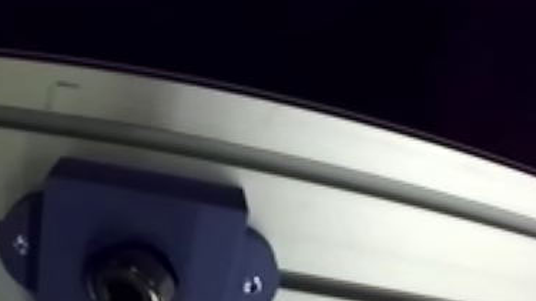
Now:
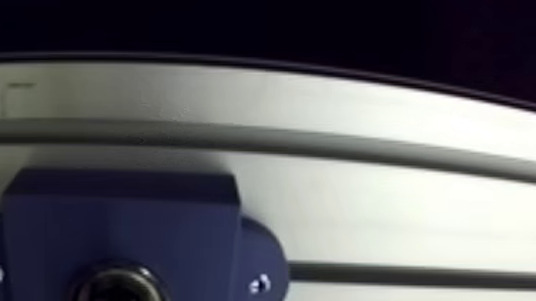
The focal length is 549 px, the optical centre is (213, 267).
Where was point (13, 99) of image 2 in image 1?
[60, 95]
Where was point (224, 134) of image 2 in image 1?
[235, 152]
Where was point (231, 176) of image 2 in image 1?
[241, 189]
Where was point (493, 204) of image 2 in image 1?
[458, 241]
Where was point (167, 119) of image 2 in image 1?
[190, 132]
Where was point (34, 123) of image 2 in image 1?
[74, 119]
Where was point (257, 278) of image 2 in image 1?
[251, 280]
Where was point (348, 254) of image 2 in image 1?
[327, 269]
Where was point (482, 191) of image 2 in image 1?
[449, 229]
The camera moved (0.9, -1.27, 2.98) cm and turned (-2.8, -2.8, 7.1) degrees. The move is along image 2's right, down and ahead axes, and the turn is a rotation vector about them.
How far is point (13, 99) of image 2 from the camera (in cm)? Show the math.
Same point in image 1: (60, 95)
Lens distortion: too large to triangulate
Depth ≈ 16.8 cm
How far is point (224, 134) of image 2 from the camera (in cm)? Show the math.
Same point in image 1: (235, 152)
Lens distortion: small
With the camera's turn undone = (235, 152) rotated by (2.8, 2.8, -7.1) degrees = (246, 120)
Shift in x = 246 - 224 = 22 px
Pixels from centre = 246 - 213 = 33 px
Depth = (focal length * move right - pixels from centre * move ahead) / shift = (549 * 0.9 - 33 * 2.98) / 22 = (494.1 - 98.34) / 22 = 395.76 / 22 = 18.0 cm
